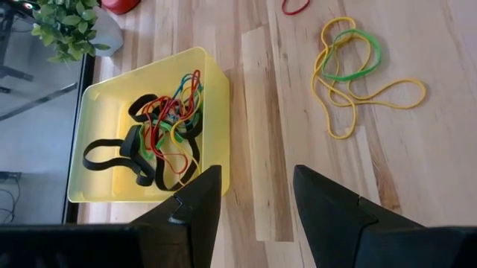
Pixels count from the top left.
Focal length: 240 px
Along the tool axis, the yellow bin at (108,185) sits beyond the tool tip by 25.5 cm.
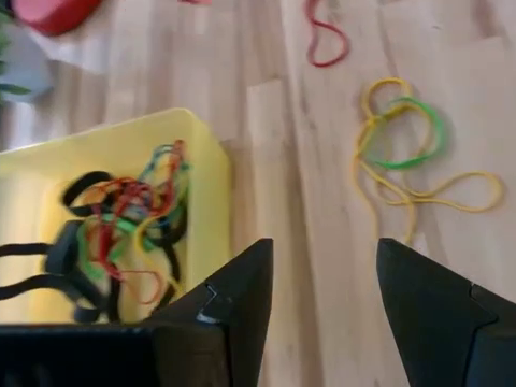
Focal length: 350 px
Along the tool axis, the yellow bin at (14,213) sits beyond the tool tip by 23.9 cm.
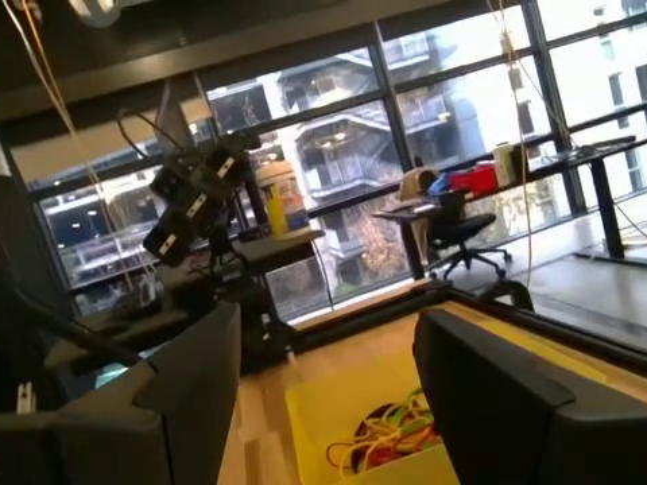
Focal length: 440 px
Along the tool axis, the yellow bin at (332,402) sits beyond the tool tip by 30.0 cm.
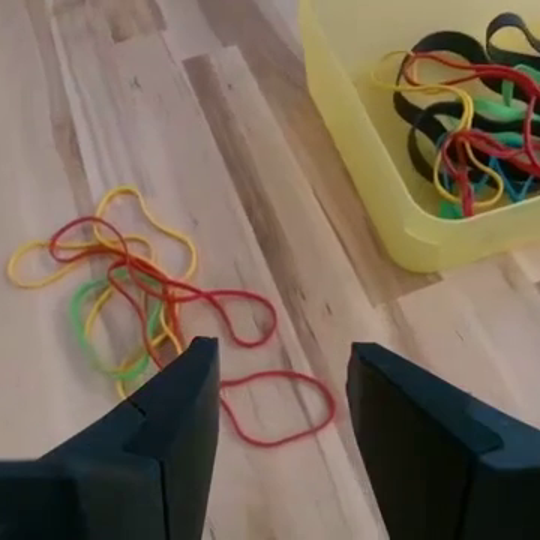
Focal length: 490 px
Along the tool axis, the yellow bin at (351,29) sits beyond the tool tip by 25.7 cm.
